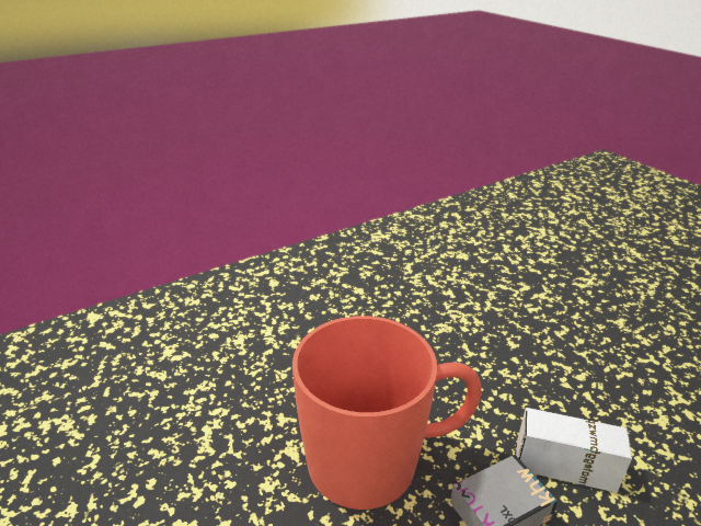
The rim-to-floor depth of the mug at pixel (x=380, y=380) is 9.8 cm.
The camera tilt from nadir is 57°.
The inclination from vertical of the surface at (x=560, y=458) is 0°.
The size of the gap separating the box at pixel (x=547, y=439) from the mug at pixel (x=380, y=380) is 3.5 cm.
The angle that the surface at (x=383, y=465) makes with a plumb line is 4°.
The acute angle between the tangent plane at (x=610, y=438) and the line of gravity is 90°.
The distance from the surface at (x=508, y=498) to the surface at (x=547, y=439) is 4.9 cm.
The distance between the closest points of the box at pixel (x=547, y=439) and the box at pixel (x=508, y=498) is 0.5 cm.
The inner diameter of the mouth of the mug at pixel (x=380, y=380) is 8.8 cm.
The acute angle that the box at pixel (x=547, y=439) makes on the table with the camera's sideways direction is 16°.
